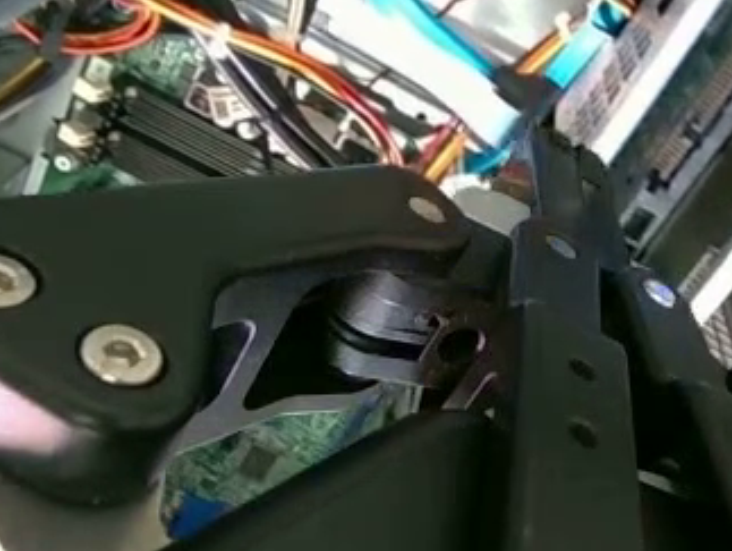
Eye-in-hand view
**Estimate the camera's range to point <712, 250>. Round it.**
Roughly 19 cm

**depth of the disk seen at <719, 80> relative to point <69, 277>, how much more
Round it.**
Roughly 9 cm

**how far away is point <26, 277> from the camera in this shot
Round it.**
Roughly 8 cm

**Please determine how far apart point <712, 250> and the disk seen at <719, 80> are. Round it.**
Roughly 4 cm

